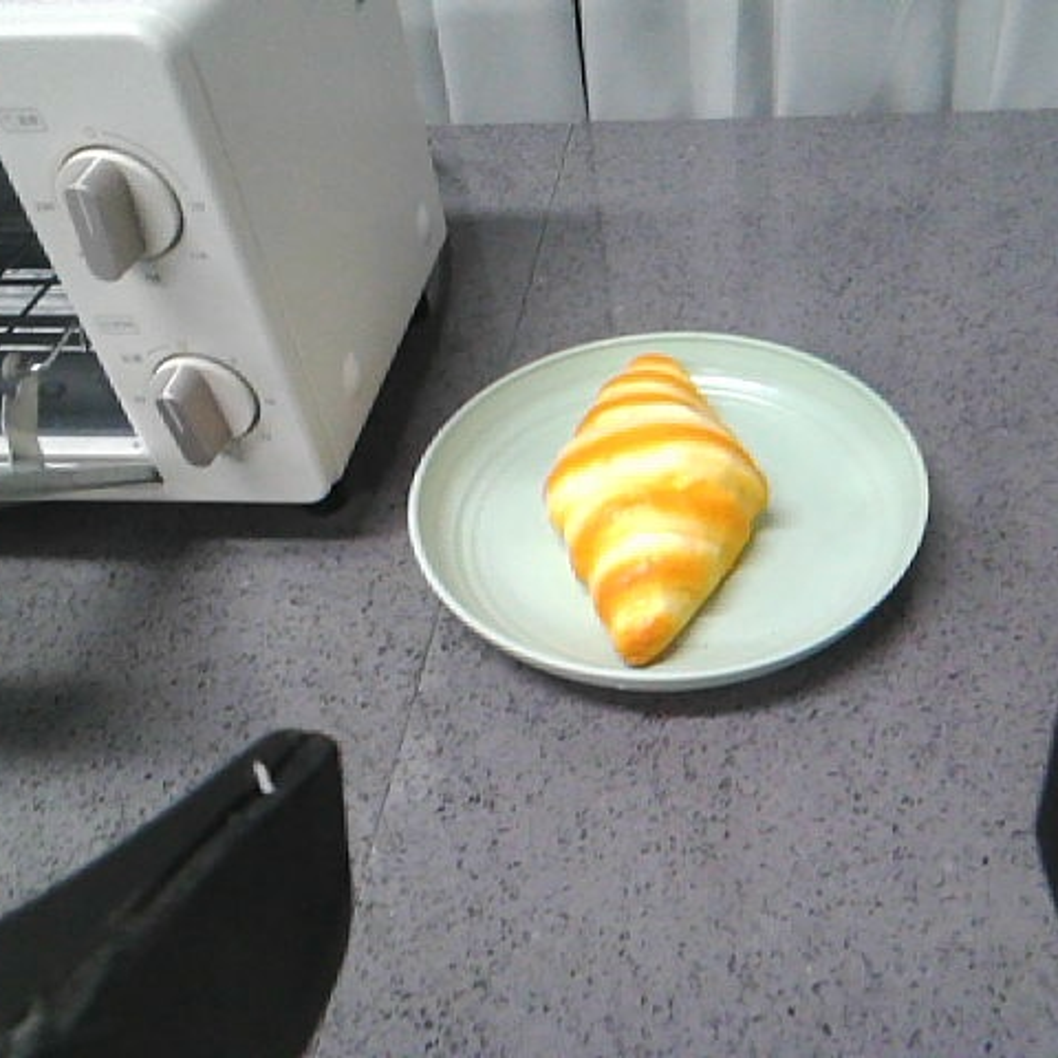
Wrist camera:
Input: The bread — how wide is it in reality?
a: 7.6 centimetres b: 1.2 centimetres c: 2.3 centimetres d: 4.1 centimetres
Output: a
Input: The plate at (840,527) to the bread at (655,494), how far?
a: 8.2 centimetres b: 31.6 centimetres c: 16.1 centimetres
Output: a
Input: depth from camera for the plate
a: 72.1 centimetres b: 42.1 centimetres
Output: b
